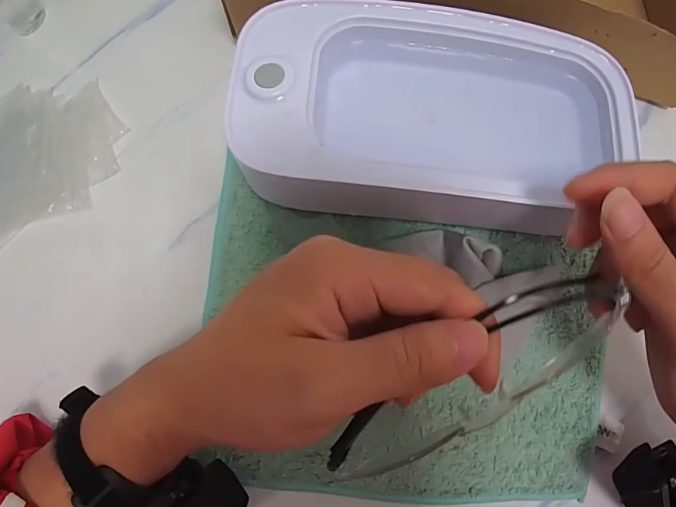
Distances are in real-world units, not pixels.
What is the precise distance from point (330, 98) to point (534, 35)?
4.69 inches

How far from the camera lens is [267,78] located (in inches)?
8.48

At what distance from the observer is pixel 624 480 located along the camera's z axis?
0.199 metres

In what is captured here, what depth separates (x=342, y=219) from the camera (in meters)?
0.274

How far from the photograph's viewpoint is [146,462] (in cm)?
17.1

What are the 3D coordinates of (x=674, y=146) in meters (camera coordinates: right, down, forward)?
(0.254, -0.090, 0.291)

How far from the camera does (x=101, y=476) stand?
0.176 meters

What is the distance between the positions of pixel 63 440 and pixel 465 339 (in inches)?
7.10

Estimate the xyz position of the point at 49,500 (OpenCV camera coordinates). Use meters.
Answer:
(-0.139, 0.113, 0.174)

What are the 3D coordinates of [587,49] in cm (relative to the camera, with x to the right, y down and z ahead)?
(13.7, -11.8, 22.2)

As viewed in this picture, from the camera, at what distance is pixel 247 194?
277mm

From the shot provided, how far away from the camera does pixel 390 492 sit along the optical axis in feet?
0.810

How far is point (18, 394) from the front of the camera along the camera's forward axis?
10.25 inches

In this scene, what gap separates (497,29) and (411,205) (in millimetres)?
113

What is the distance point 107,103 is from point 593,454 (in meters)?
0.399

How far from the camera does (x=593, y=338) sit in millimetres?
261

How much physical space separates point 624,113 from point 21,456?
0.376 meters
